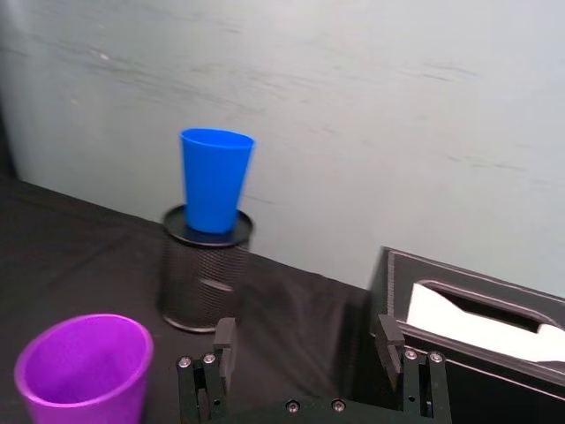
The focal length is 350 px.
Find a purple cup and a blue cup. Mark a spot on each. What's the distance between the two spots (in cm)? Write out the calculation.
Purple cup: pixel (84, 372), depth ≈ 21.5 cm
Blue cup: pixel (214, 181), depth ≈ 28.2 cm
Difference in the image plane ≈ 14.2 cm
Depth difference = 28.2 - 21.5 = 6.7 cm
Straight-line distance = sqrt(difference in the image plane^2 + depth difference^2) = sqrt(14.2^2 + 6.7^2) = 15.7 cm
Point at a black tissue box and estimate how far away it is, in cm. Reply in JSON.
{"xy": [477, 328], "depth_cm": 25.7}
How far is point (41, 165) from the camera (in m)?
0.907
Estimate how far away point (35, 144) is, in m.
0.885
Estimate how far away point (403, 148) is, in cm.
65.7
